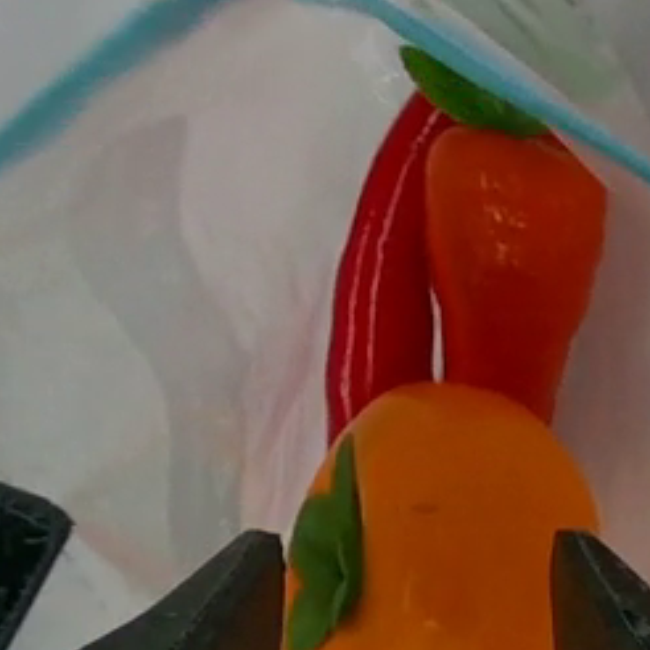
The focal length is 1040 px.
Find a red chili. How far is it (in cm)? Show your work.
Pixel: (379, 318)
Opposite edges: (342, 264), (427, 271)
Span in the image = √((427 - 342)² + (271 - 264)²) = 85 px
Actual span ≈ 1.8 cm
Depth = focal length × actual span / span in the image = 1040 × 1.8 / 85 = 22.0 cm
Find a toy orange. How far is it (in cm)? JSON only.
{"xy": [437, 503], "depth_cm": 17.4}
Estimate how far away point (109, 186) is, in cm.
37.4
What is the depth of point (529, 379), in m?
0.208
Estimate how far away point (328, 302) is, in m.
0.324
